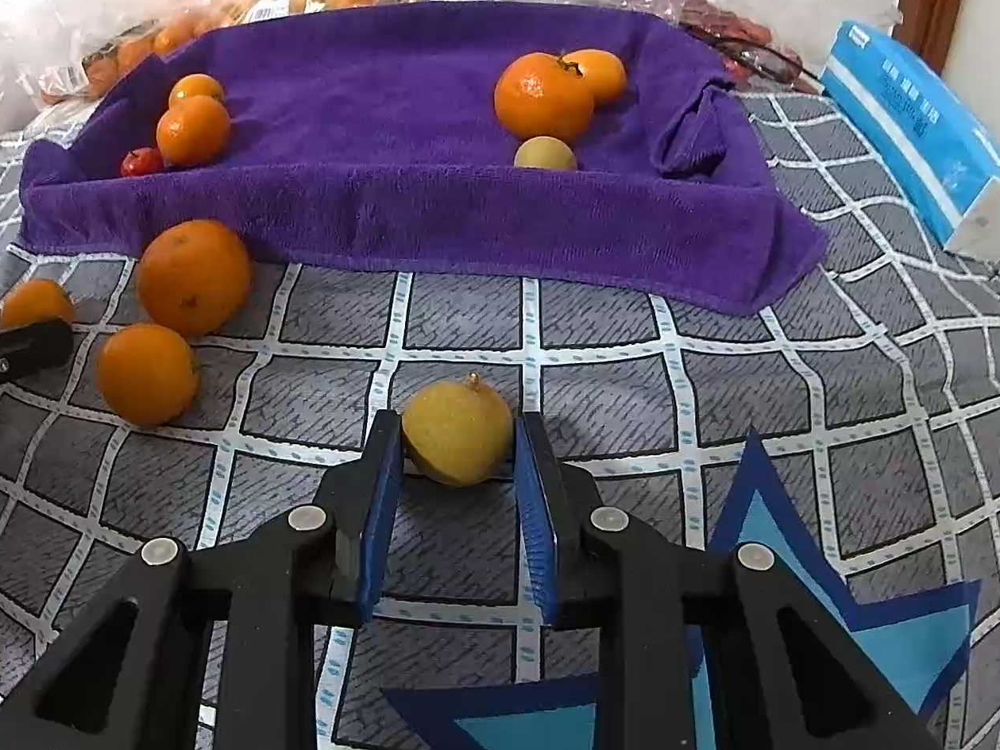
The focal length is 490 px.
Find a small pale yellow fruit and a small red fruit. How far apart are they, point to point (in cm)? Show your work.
Small pale yellow fruit: pixel (459, 430), depth ~ 10.8 cm
Small red fruit: pixel (141, 161), depth ~ 20.4 cm
Difference in the image plane ~ 19.0 cm
Depth difference = 20.4 - 10.8 = 9.6 cm
Straight-line distance = sqrt(difference in the image plane**2 + depth difference**2) = sqrt(19.0**2 + 9.6**2) = 21.3 cm
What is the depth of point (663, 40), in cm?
24.1
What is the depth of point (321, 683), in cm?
8.2
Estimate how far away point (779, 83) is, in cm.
25.6
